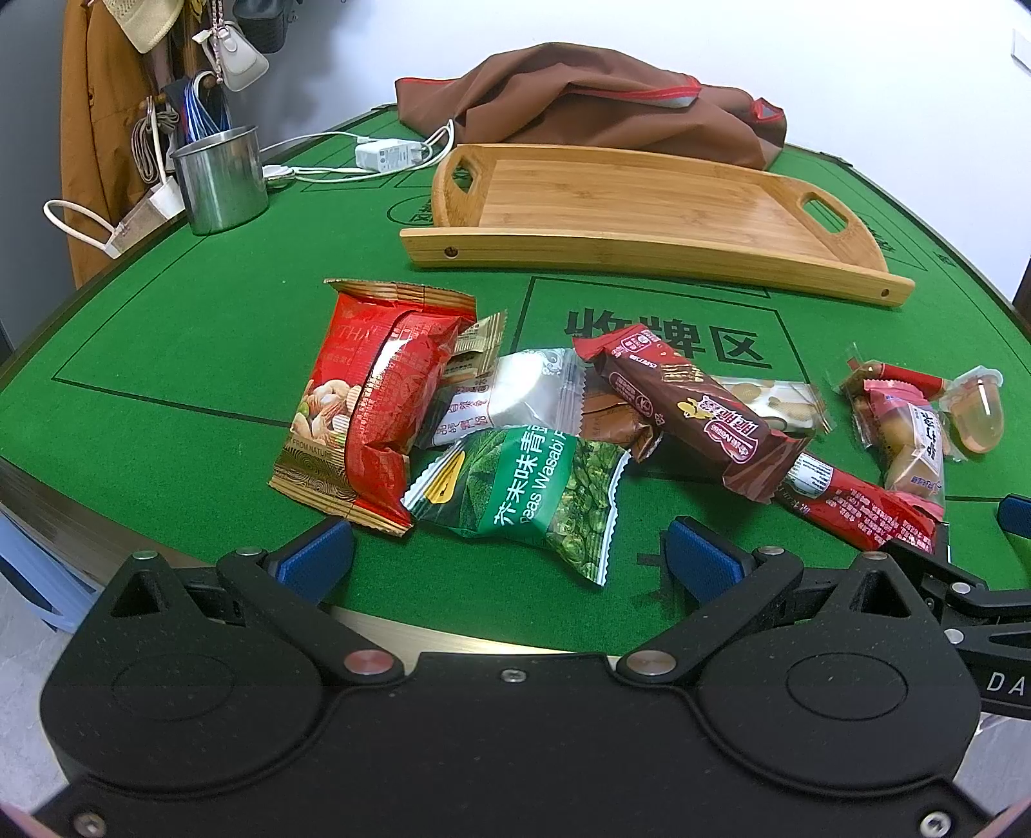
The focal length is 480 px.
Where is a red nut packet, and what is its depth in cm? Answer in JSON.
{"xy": [843, 505], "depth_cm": 14.6}
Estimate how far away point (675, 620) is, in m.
0.134
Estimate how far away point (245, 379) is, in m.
0.219
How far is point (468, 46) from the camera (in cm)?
76.3
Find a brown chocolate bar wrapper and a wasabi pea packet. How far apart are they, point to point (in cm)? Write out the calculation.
Brown chocolate bar wrapper: at (678, 399), depth ≈ 15.6 cm
Wasabi pea packet: at (528, 484), depth ≈ 14.5 cm
Gap across the image ≈ 5.7 cm
Depth gap = 15.6 − 14.5 = 1.1 cm
Distance = √(gap across the image² + depth gap²) = √(5.7² + 1.1²) = 5.8 cm
